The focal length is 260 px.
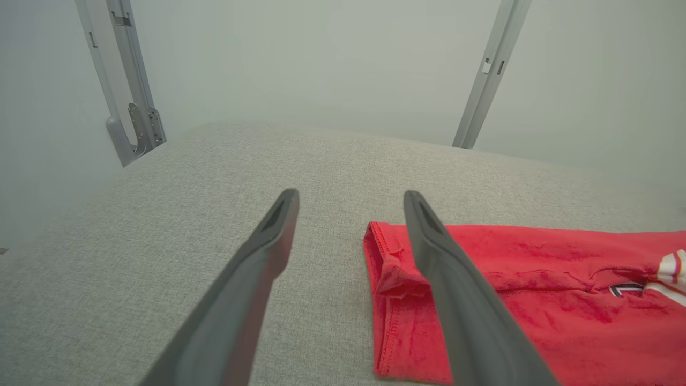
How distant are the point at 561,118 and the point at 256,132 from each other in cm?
84.4

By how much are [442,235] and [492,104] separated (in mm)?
810

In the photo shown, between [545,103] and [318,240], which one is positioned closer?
[318,240]

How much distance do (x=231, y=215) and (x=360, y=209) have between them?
0.460 feet

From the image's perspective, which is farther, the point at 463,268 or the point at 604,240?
the point at 604,240

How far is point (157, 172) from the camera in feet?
1.106

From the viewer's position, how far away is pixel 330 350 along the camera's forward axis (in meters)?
0.183

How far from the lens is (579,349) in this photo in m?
0.177

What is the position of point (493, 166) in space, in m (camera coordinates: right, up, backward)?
(0.248, 0.030, -0.426)

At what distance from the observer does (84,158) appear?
647 millimetres

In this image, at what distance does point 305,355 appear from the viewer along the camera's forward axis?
179 millimetres

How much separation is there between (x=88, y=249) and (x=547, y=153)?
3.459 ft

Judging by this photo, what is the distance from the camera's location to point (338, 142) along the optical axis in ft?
1.473

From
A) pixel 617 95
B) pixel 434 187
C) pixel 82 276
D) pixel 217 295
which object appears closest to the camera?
pixel 217 295

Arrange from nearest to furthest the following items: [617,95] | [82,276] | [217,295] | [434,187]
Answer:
[217,295] → [82,276] → [434,187] → [617,95]

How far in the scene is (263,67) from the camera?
74.2cm

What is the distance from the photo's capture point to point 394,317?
7.43 inches

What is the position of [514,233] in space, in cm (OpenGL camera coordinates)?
(16.7, -4.7, -25.0)

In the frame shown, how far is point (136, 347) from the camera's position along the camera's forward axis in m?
0.172

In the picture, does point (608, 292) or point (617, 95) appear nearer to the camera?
point (608, 292)

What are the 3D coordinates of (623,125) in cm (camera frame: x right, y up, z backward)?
(82.2, 17.5, -72.2)

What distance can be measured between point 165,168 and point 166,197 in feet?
0.239

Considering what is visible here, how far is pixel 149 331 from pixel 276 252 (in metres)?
0.179
